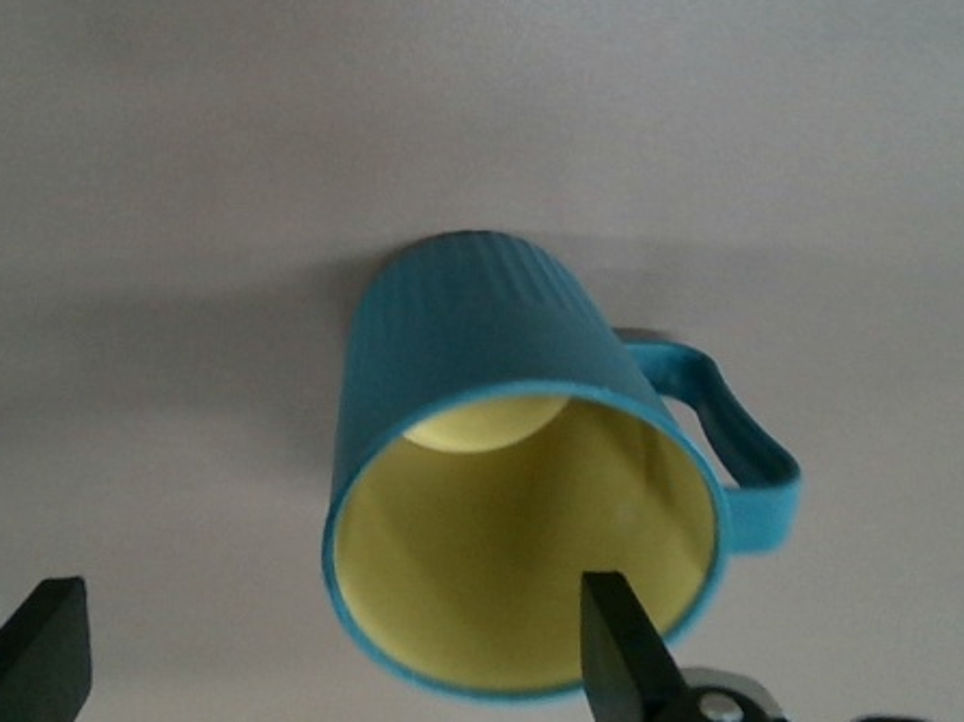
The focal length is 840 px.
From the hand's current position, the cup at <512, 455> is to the right.
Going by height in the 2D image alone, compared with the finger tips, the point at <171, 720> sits lower.
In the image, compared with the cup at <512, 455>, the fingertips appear lower.
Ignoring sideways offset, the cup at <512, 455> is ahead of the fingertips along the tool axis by 8.7 cm.
